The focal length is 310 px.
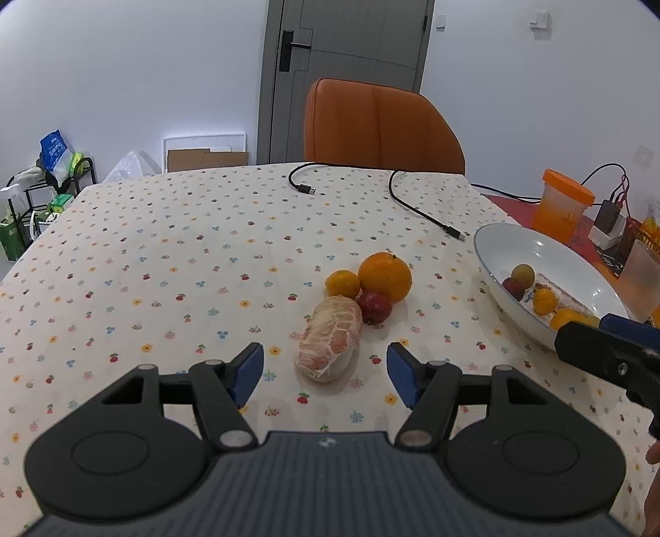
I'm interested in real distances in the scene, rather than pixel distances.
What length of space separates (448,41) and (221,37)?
1.15 m

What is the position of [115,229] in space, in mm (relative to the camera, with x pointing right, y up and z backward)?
(-239, 52, -285)

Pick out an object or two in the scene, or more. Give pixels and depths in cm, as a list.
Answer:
- table (165,256): 25.8 cm
- red fruit (374,307): 21.2 cm

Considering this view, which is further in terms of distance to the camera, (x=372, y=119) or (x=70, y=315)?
(x=372, y=119)

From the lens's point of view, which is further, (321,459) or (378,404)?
(378,404)

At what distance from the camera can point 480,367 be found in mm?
196

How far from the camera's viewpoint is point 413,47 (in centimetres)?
132.2

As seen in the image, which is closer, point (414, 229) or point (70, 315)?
point (70, 315)

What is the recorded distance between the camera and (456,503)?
0.128ft

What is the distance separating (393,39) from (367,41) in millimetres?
154

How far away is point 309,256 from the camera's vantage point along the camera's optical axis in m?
0.28

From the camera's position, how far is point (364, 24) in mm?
1208

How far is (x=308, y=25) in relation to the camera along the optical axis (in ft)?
3.83

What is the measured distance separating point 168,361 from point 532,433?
0.19 meters

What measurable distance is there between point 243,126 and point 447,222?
1429mm

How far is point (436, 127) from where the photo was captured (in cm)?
68.2

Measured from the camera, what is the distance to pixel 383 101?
0.64m

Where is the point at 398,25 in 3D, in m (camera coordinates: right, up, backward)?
(0.393, 1.367, -1.228)
